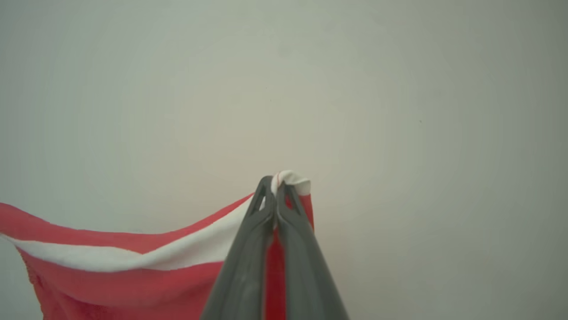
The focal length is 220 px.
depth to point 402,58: 30.9 centimeters.
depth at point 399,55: 31.0 centimeters.
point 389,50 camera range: 31.1 centimeters.
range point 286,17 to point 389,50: 16.4 centimeters.
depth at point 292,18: 33.6 centimeters.
